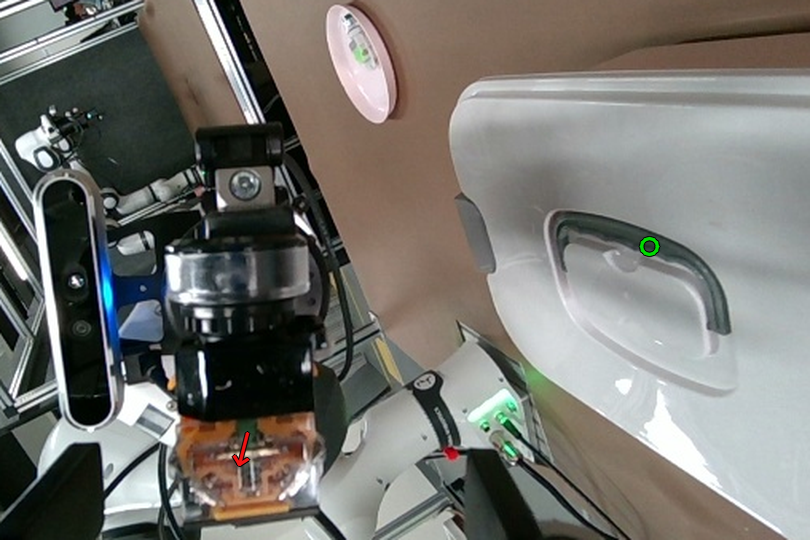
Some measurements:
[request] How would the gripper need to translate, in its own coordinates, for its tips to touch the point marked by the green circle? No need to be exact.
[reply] right by 17 cm / up by 4 cm / forward by 15 cm
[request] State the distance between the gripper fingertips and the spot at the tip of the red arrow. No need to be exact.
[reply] approx. 11 cm
